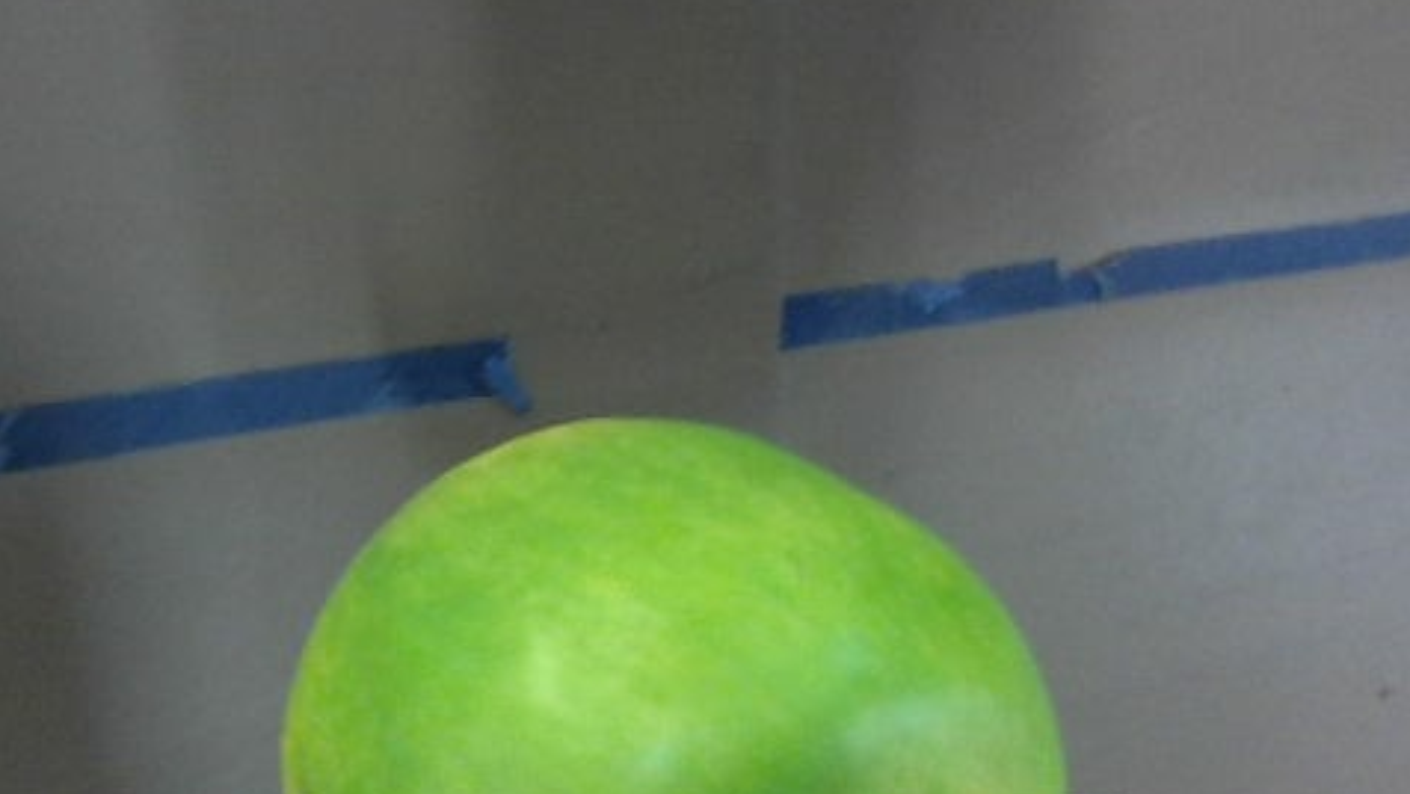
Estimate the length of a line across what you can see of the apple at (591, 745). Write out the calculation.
Real span ≈ 8.6 cm
Endpoints: (282, 745), (1061, 745)
Span in the image = 1061 − 282 = 779 px
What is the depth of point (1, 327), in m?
0.207
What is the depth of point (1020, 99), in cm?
25.3
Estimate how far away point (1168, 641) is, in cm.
29.5
